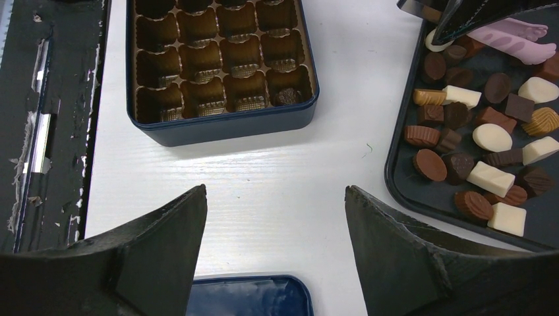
Question: Swinging the camera left or right would put the black tray near (424, 195) closer to the centre of view. Which is it?
Answer: right

Question: To grab the black tray near (424, 195), should the gripper move toward the right or left side of the image?
Answer: right

